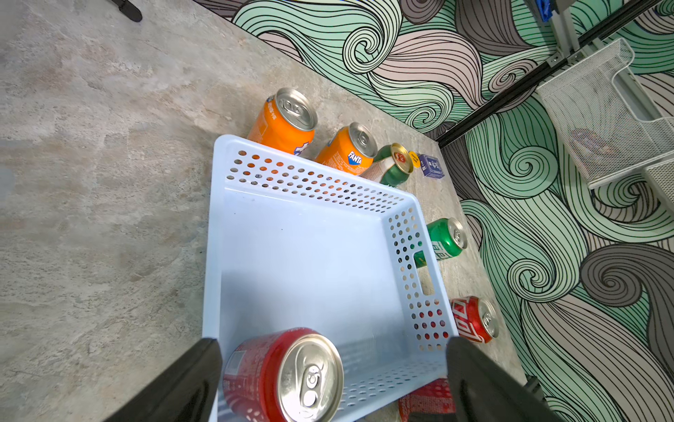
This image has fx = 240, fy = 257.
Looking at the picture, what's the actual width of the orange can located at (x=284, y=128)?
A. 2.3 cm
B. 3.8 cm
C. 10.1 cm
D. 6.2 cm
D.

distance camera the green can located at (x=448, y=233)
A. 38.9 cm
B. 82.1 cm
A.

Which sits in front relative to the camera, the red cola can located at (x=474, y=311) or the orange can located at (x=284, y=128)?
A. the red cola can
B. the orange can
B.

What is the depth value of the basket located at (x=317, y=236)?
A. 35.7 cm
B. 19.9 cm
A.

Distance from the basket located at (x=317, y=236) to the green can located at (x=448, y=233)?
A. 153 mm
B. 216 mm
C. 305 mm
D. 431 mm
B.

